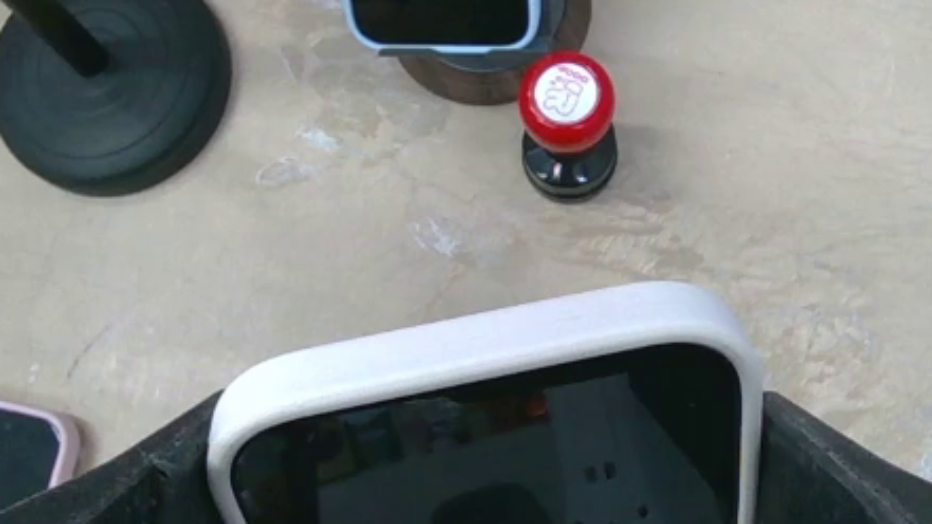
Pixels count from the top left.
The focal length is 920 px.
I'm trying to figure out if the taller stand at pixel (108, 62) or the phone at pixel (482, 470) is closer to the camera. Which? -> phone
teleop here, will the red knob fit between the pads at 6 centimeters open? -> yep
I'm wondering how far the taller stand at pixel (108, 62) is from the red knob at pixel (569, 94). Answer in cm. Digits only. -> 21.8
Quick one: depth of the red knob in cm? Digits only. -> 33.1
